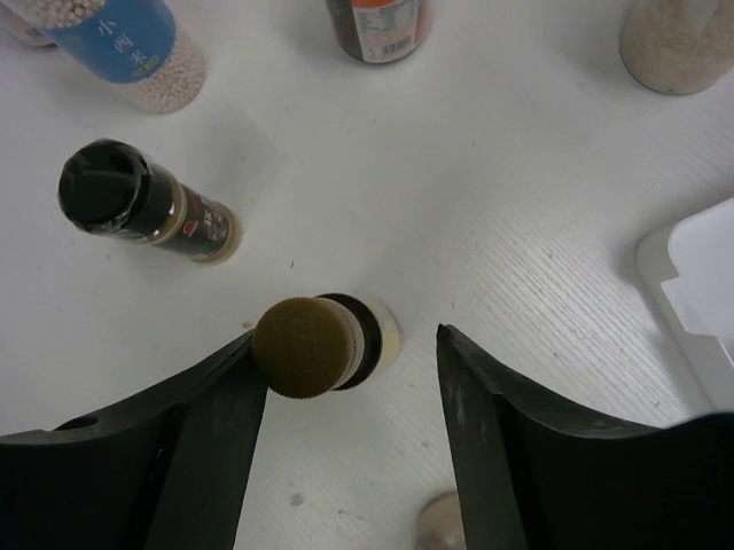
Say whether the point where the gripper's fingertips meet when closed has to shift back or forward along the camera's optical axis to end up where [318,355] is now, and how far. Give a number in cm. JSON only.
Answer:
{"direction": "back", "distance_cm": 2.9}

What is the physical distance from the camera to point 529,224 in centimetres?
26.6

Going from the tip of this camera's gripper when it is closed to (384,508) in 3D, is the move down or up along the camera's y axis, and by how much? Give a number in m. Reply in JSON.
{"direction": "down", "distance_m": 0.112}

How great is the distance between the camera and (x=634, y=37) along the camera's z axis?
255mm

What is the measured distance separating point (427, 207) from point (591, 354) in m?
0.126

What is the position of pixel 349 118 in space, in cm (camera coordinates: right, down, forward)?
(-1.3, -10.1, 28.7)

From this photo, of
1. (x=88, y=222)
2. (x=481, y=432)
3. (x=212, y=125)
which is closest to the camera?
(x=481, y=432)

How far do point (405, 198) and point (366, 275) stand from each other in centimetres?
5.3

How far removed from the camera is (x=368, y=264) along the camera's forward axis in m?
0.275

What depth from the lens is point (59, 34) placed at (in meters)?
0.220

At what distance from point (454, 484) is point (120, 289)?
23.9 centimetres

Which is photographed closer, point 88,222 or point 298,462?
point 88,222

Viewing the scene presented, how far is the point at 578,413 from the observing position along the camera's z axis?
7.7 cm

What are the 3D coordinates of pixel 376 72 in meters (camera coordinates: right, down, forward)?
(0.005, -0.131, 0.288)

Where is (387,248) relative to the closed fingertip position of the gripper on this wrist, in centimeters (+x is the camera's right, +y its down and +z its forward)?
(1.6, -3.7, 12.5)

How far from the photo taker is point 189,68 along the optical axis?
283 mm

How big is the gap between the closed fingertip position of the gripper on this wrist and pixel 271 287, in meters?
0.143

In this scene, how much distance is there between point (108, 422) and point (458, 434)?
77mm

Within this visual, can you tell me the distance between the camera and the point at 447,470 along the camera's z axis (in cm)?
25.6

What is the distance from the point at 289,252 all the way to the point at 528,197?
0.484ft

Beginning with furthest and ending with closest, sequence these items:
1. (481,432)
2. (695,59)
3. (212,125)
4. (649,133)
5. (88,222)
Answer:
(212,125)
(649,133)
(695,59)
(88,222)
(481,432)

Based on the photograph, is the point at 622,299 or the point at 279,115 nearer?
the point at 622,299

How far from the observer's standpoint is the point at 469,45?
0.928 ft

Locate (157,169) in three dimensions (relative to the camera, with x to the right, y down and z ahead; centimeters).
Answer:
(-9.4, -4.9, 20.0)

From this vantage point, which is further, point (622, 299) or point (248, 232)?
point (248, 232)

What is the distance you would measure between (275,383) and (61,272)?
0.833ft

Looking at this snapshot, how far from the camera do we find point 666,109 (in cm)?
26.5
